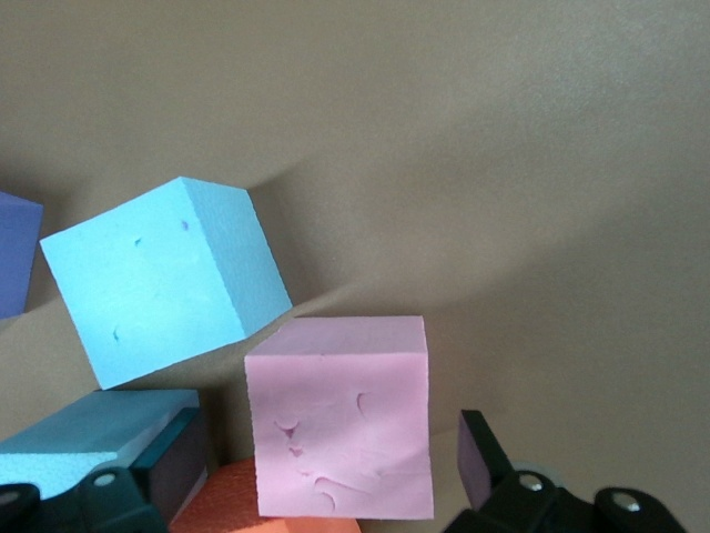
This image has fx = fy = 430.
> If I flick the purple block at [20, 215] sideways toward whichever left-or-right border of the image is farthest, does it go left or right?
right
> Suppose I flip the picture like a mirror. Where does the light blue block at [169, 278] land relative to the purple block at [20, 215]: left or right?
left
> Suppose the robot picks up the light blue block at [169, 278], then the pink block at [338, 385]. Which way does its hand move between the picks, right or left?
right
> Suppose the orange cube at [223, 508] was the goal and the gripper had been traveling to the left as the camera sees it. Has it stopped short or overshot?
stopped short
